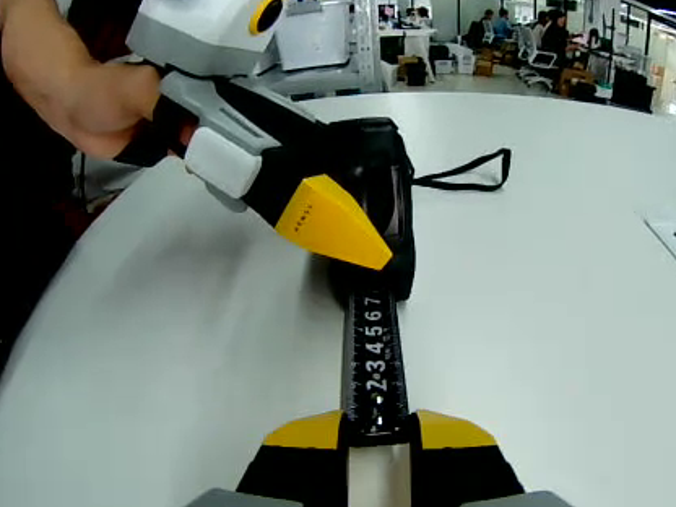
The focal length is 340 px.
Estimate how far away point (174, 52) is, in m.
0.118
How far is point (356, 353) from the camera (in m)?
0.139
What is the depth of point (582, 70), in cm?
339.2
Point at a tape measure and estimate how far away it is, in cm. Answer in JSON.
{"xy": [374, 405], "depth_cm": 11.8}
